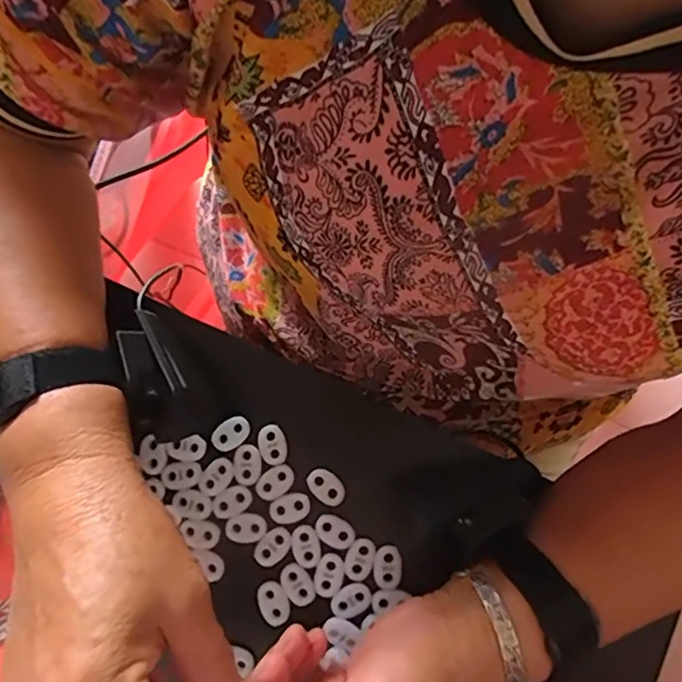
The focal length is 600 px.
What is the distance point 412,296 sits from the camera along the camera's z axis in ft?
0.906

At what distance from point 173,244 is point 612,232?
100.3 cm

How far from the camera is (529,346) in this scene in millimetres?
272

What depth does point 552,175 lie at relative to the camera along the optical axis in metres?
0.221

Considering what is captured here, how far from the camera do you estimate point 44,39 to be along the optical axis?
0.807 feet

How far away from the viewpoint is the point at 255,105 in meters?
0.246

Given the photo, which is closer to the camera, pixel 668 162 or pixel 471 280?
pixel 668 162

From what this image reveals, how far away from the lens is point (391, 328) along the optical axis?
0.321 meters

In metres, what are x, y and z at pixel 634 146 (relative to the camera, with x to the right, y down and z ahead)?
(0.101, -0.067, 0.205)

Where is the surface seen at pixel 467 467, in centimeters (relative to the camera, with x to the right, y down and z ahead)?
(6.9, 6.9, 32.5)

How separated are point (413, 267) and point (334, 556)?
0.170m

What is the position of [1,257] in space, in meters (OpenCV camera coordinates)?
(-0.154, -0.038, 0.271)

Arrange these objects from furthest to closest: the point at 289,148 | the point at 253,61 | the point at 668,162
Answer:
the point at 289,148
the point at 253,61
the point at 668,162

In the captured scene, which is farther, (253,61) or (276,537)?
(276,537)

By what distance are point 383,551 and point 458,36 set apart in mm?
254

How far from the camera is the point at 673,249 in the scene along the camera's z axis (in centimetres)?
22.4

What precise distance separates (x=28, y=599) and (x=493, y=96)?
9.74 inches

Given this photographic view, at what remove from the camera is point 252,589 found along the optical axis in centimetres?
32.8

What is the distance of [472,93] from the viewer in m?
0.216

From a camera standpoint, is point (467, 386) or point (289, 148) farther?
point (467, 386)

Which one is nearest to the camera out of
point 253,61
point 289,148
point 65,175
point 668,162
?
point 668,162

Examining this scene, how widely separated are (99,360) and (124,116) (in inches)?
4.94

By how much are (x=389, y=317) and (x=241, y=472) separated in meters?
0.123
